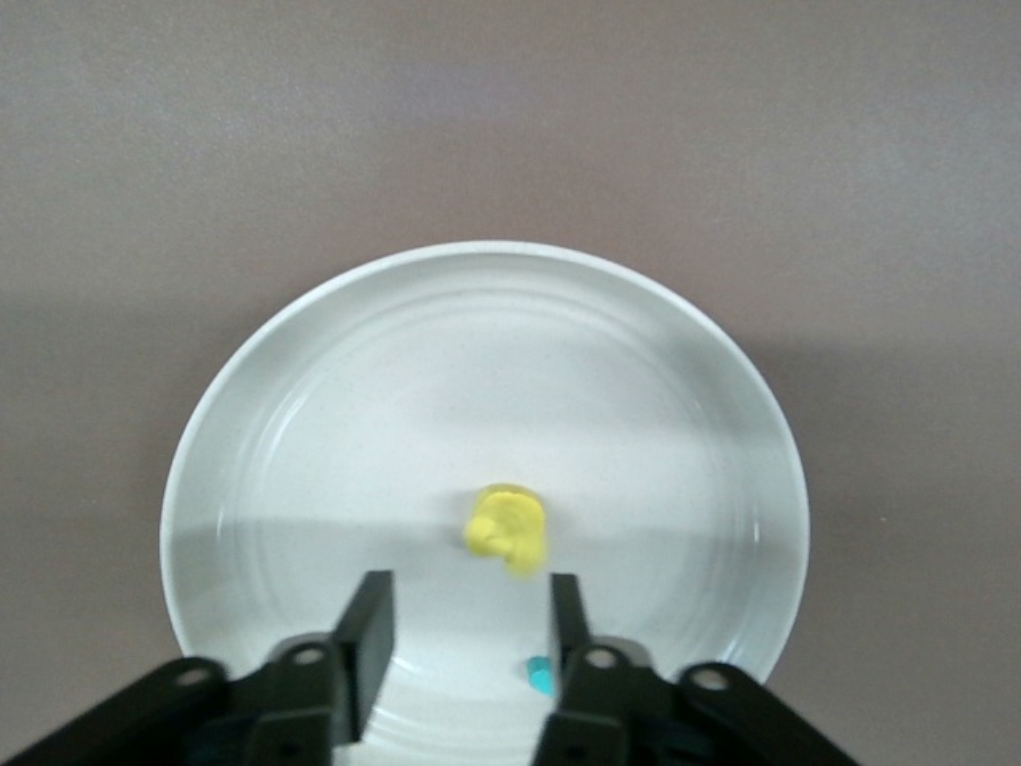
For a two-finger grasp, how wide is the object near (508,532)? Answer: 3 centimetres wide.
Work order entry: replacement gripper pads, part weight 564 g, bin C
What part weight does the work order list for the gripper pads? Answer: 564 g
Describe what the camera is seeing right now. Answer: A round white dish sits on a plain brownish-grey surface, with a small, blurry yellow object near its middle. A bit of something turquoise shows lower down, partly hidden by the right gripper finger. Two black gripper fingers reach in from the bottom edge.
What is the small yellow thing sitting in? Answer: A round white dish
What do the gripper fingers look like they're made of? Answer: Black plastic or dark-coated metal
